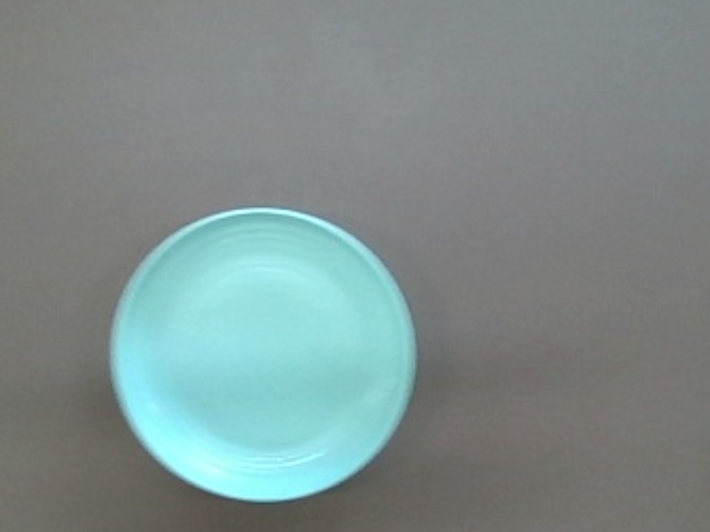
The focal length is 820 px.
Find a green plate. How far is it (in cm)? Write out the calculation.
Position in the image: (263, 357)
Endpoints: (109, 355), (416, 355)
Span in the image = 416 - 109 = 307 px
Real span ≈ 20.3 cm
Depth = focal length · real span / span in the image = 820 · 20.3 / 307 = 54.2 cm
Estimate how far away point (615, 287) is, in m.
0.566
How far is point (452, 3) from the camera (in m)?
0.533
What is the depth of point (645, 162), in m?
0.552
